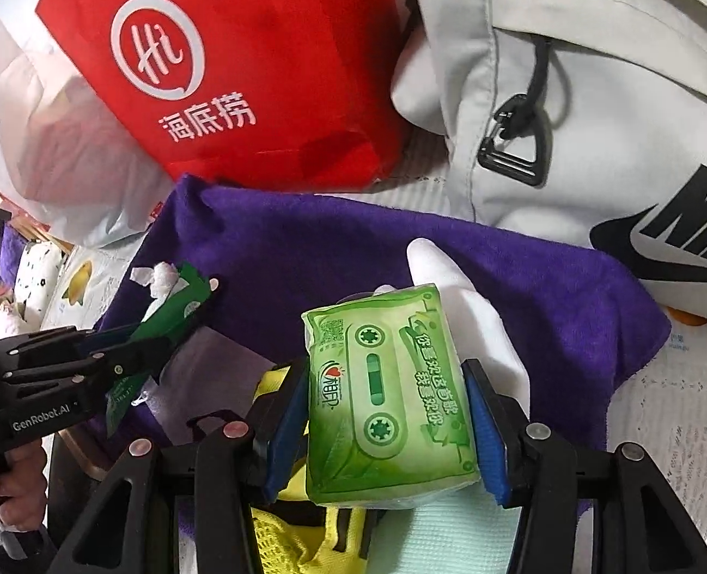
> quick check: the tissue pack near (388, 395) or the surface at (347, 171) closer to cam?
(A) the tissue pack near (388, 395) (B) the surface at (347, 171)
A
> How much farther than the surface at (477, 100) is the surface at (214, 181) from the camera?
(A) 5.3 inches (B) 11.4 inches
A
> In this photo, does the surface at (195, 172) lie less than 4 inches from the point the shot was taken from?
(A) Yes (B) No
B
> How far off is the surface at (191, 147) from whoever took this picture?
(A) 5.9 inches (B) 9.1 inches
B
> Tell me the distance from the camera to the surface at (277, 144).
(A) 5.4 inches (B) 8.0 inches
B
> What distance separates the surface at (574, 409) from the camera?
(A) 4.6 inches (B) 9.7 inches
A
> What distance separates the tissue pack near (388, 395) from the surface at (347, 171)?
(A) 6.4 inches (B) 4.1 inches
A
